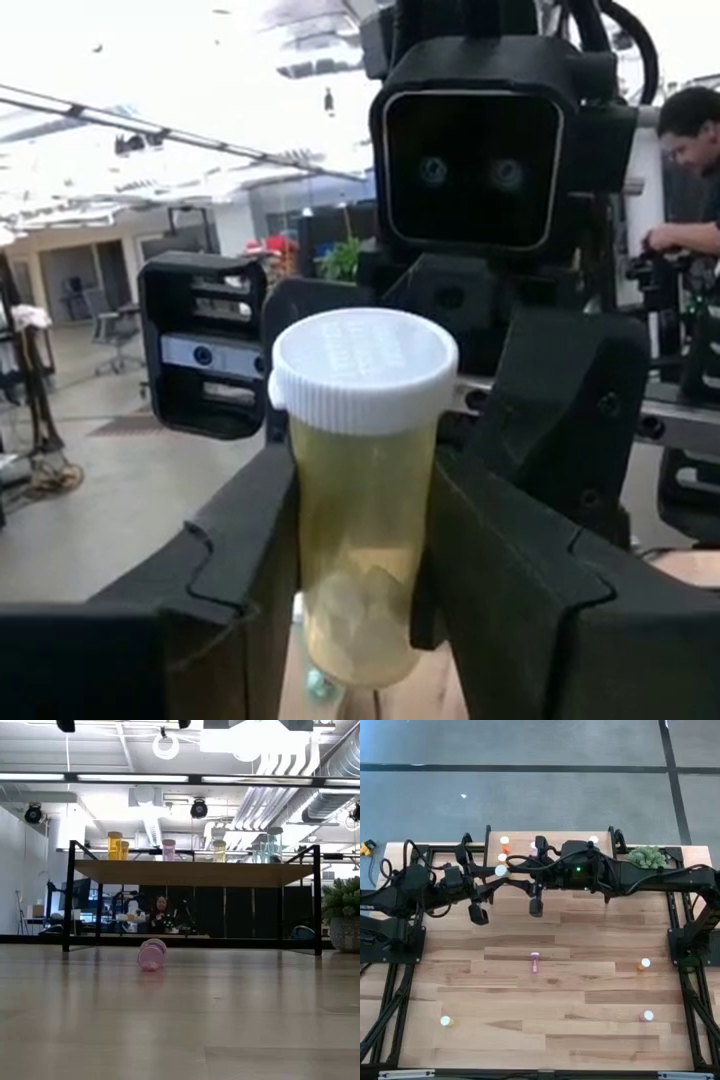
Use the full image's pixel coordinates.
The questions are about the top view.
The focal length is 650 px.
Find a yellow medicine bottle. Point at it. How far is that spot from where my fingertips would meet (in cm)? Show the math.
Where the fingertips would meet: pixel (373, 477), depth ≈ 11.0 cm
Yellow medicine bottle: pixel (364, 524), depth ≈ 9.3 cm
Ahead = object depth - fingertip depth = 9.3 - 11.0 = -1.7 cm
Right of the fingertips ≈ -0.3 cm
Down from the fingertips ≈ 0.4 cm
Straight-line distance = √(ahead² + right² + down²) = √((-1.7)² + (-0.3)² + 0.4²) = 1.8 cm
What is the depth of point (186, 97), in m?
5.037
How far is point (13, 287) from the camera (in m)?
4.667
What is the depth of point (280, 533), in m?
0.078
